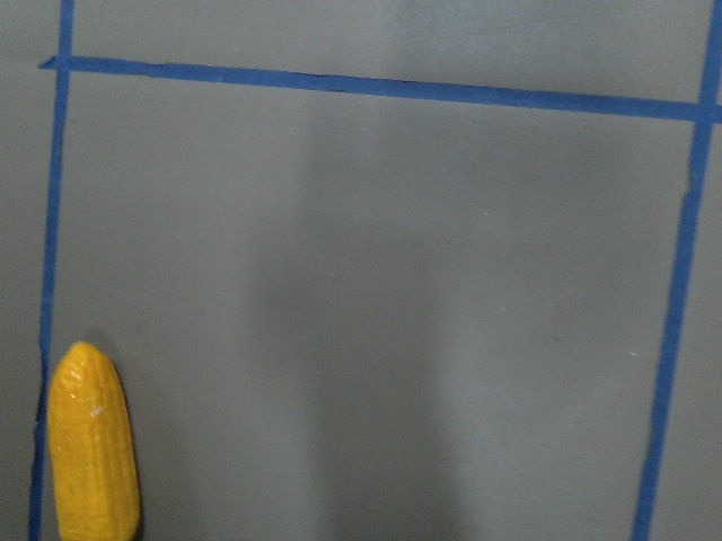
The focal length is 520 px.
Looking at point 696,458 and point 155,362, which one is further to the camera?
point 155,362

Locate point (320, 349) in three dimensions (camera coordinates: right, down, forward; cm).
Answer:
(-2.7, 5.2, 33.6)

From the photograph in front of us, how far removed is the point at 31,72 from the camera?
0.352 meters

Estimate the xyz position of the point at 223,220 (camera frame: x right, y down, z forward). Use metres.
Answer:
(-0.090, -0.032, 0.339)

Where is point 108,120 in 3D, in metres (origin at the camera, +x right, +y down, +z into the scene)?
(-0.168, -0.099, 0.346)

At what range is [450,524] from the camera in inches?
13.03

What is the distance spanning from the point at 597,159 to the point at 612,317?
0.304 feet

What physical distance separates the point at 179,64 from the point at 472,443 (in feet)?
0.998

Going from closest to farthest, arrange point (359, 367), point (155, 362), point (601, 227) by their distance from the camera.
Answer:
point (601, 227)
point (359, 367)
point (155, 362)

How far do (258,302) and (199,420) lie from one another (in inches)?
3.64

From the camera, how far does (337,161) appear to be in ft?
1.065

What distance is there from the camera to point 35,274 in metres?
0.364

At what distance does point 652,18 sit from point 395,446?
294mm

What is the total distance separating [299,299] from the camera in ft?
1.100

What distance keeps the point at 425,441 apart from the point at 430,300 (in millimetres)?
90

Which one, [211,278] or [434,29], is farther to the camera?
[211,278]

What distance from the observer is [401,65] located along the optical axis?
315mm

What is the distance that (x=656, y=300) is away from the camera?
30.2cm

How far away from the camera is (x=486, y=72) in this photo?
30.8 cm

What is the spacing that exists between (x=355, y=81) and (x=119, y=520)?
0.316m

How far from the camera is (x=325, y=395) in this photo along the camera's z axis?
33.7 cm

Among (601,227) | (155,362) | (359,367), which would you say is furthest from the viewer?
(155,362)
